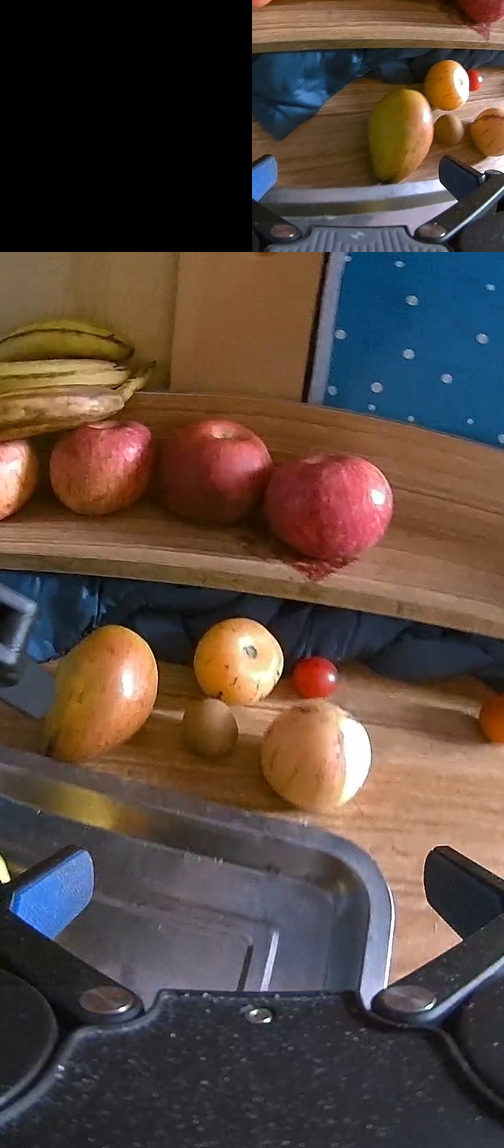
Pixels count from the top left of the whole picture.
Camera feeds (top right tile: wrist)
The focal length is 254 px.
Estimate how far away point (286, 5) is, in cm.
17.8
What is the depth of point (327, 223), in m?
0.173
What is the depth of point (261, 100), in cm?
19.2
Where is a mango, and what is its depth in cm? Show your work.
Position in the image: (400, 132)
Endpoints: (398, 182), (401, 88)
Size in the image = sqrt((401 - 398)**2 + (182 - 88)**2) = 94 px
Physical size ~ 7.1 cm
Distance from the camera = focal length * physical size / size in the image = 254 * 7.1 / 94 = 19.2 cm
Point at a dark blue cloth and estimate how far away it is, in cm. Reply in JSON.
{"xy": [294, 91], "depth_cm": 19.1}
